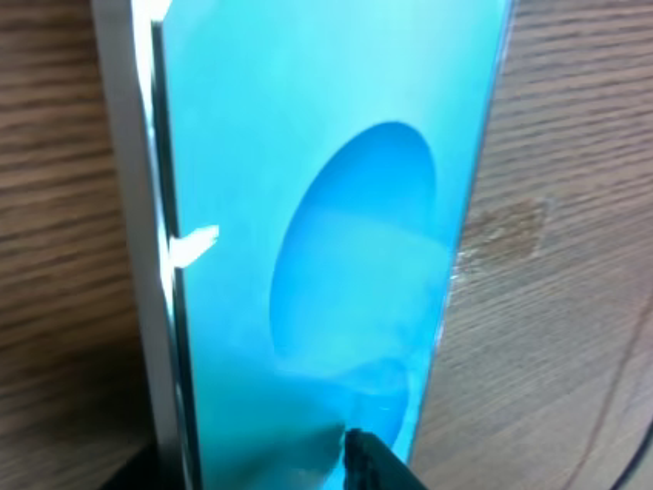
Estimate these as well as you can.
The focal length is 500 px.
Your fingertips get to the phone seen at (299, 105) if you move the hand 0.4 cm right, 6.3 cm up and 0.0 cm forward.
